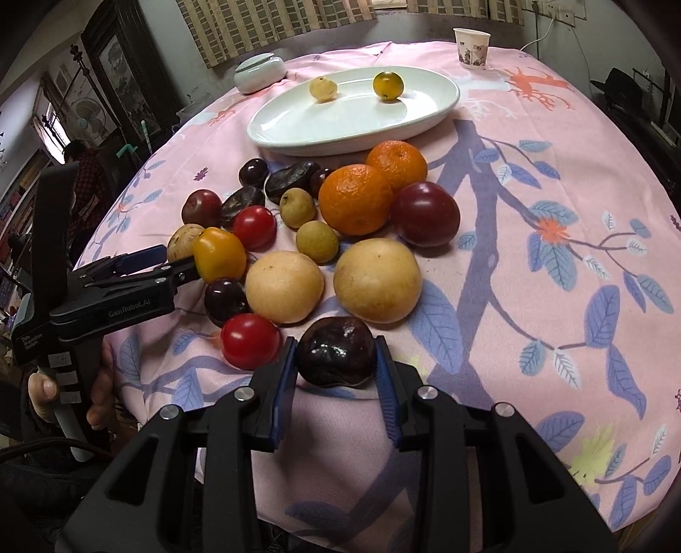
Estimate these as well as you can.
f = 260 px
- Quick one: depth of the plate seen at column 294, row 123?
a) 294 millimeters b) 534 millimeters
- a
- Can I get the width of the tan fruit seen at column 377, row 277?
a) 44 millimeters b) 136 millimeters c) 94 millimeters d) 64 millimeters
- a
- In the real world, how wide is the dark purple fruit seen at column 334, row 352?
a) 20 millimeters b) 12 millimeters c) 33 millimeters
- c
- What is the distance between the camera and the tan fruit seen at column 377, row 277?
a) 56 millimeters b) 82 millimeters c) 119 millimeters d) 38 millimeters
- c
